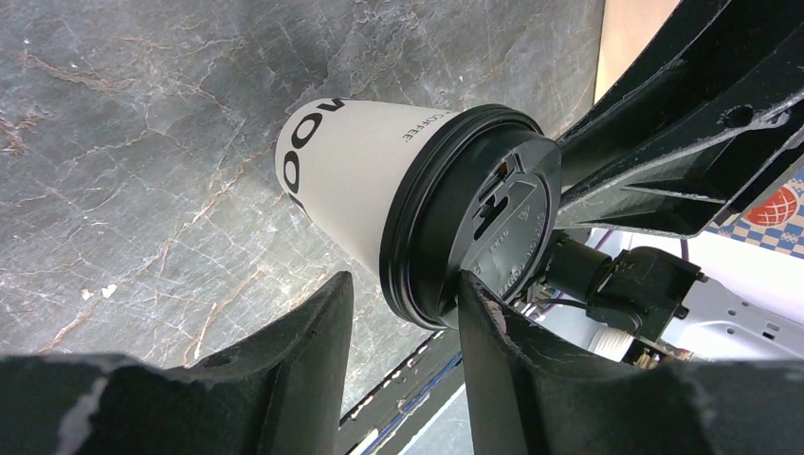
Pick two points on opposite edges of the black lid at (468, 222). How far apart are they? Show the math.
Actual span ≈ 8.2 cm
Opposite edges: (427, 327), (514, 111)
Apparent span = √((514 − 427)² + (327 − 111)²) = 233 px
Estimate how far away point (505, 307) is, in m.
0.106
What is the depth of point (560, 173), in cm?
16.1
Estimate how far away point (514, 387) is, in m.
0.067
